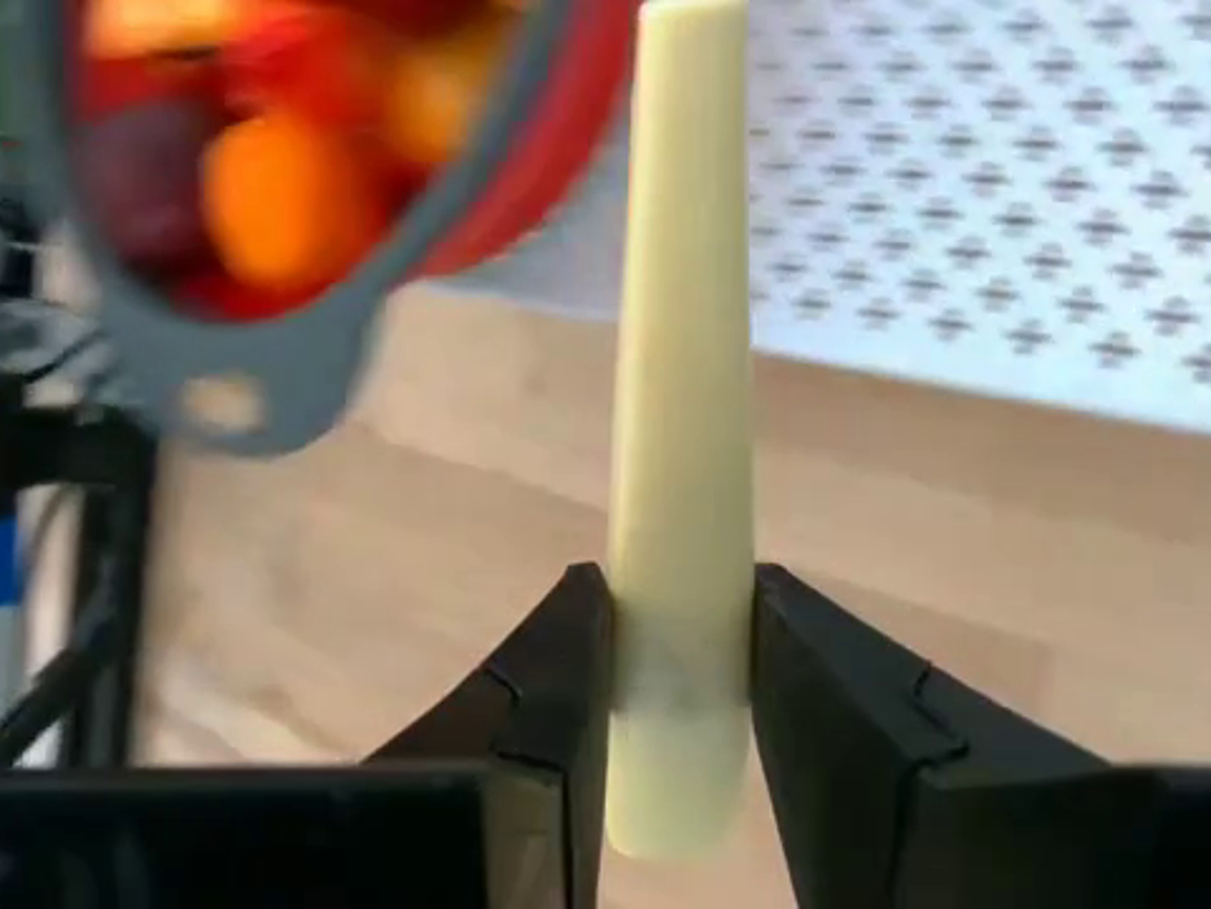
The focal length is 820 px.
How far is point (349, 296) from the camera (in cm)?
16.8
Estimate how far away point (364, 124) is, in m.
0.188
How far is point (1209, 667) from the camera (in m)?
0.267
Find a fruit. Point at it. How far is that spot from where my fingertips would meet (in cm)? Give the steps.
Where the fingertips would meet: pixel (670, 599), depth ~ 10.9 cm
Fruit: pixel (142, 147), depth ~ 19.9 cm
Ahead = object depth - fingertip depth = 19.9 - 10.9 = 9.0 cm
Right of the fingertips ~ -12.2 cm
Down from the fingertips ~ -9.6 cm
Straight-line distance = sqrt(ahead**2 + right**2 + down**2) = sqrt(9.0**2 + (-12.2)**2 + (-9.6)**2) = 17.9 cm
